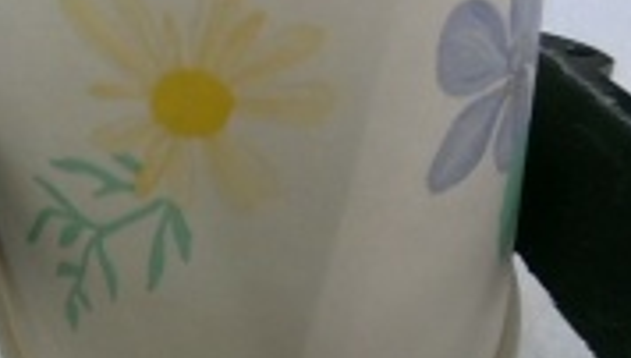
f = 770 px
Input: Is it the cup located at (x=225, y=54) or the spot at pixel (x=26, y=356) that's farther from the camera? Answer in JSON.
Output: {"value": "spot at pixel (x=26, y=356)"}
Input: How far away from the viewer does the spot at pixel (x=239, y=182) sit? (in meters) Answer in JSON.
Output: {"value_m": 0.07}
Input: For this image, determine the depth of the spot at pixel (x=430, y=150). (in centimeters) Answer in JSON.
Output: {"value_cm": 8}
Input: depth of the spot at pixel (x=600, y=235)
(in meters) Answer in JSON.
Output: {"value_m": 0.09}
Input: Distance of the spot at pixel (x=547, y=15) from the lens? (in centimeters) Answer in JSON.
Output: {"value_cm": 29}
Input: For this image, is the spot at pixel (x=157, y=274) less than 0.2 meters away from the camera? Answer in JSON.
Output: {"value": true}
